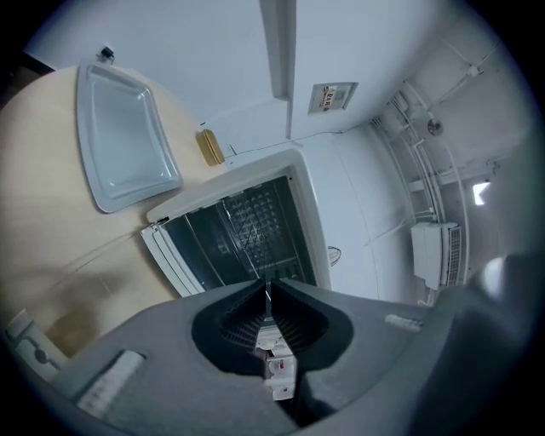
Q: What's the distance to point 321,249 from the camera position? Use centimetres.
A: It's 17.6 centimetres away.
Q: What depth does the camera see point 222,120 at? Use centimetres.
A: 112.5 centimetres from the camera.
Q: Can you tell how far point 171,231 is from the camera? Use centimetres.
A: It's about 19.4 centimetres away.
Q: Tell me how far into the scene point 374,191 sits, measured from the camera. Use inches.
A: It's about 64.8 inches away.
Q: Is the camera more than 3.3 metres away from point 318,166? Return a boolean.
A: False
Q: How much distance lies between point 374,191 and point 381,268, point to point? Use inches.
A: Roughly 48.9 inches.
